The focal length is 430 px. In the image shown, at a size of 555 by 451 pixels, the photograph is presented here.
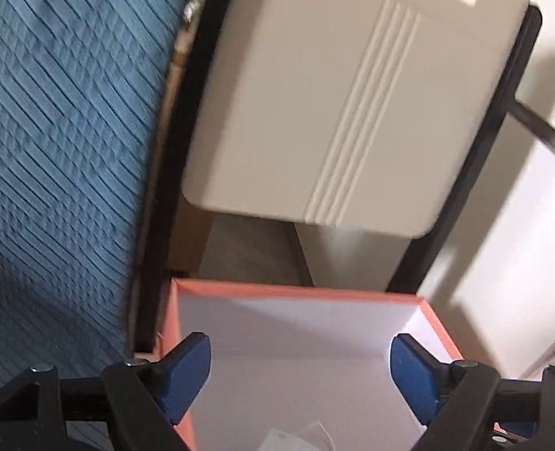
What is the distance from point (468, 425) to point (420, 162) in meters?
0.396

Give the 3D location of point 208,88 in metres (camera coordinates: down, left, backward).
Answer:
(-0.112, 0.057, -0.336)

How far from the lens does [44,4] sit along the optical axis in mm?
266

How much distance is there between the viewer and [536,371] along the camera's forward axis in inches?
17.00

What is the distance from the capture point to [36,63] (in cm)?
29.0

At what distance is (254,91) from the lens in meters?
0.350

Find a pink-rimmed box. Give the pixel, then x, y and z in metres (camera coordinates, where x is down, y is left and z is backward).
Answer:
[303,291], at (0.069, -0.027, -0.446)

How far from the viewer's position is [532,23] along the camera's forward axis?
1.197ft

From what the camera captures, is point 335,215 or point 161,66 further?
point 335,215

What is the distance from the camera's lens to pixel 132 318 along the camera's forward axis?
0.441 m

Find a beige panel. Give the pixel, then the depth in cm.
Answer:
(348, 84), 36.7 cm

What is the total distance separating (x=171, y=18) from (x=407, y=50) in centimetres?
21.2

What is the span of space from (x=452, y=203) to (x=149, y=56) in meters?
0.358

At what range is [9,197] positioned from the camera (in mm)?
343

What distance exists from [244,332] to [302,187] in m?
0.169

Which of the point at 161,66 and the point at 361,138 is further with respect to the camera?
the point at 361,138

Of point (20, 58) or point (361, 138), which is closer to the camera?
point (20, 58)

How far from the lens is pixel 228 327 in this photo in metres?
0.441

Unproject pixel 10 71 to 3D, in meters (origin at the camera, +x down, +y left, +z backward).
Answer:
(-0.128, 0.221, -0.287)
